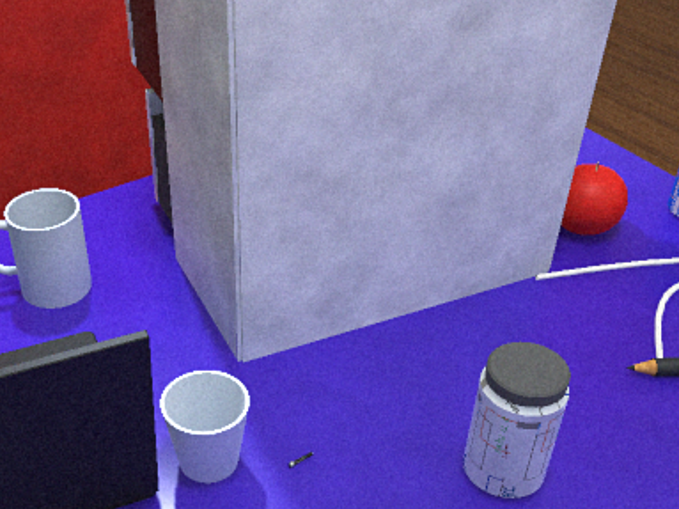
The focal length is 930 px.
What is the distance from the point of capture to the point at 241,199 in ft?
2.698

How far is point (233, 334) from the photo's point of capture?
3.052 feet

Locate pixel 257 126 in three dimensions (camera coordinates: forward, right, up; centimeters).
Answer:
(78.8, -6.9, 10.6)

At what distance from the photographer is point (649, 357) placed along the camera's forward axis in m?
0.976

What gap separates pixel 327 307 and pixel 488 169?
8.12 inches

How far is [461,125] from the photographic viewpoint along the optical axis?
895 millimetres

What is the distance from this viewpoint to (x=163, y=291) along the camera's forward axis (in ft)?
3.356

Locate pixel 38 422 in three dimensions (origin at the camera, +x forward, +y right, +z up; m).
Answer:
(0.655, -0.220, -0.123)

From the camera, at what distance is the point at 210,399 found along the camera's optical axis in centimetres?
82.9

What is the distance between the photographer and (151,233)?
3.644 ft

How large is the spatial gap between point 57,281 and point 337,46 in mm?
404

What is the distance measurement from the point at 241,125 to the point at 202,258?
223 mm

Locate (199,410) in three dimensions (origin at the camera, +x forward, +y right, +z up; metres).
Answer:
(0.832, -0.127, -0.142)

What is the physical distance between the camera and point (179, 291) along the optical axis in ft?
3.360

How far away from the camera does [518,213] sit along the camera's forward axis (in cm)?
100.2
